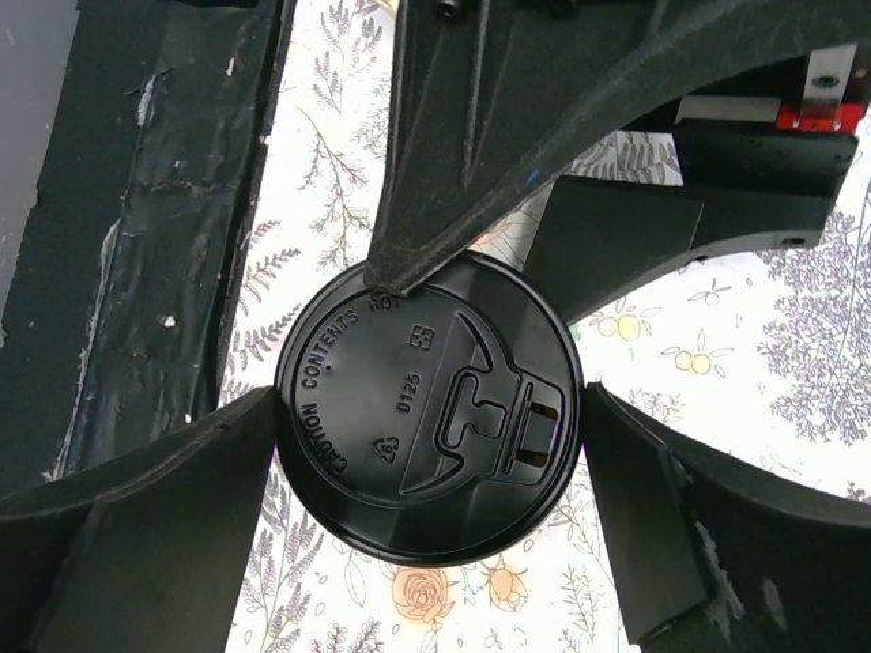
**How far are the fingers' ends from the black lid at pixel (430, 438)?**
14 millimetres

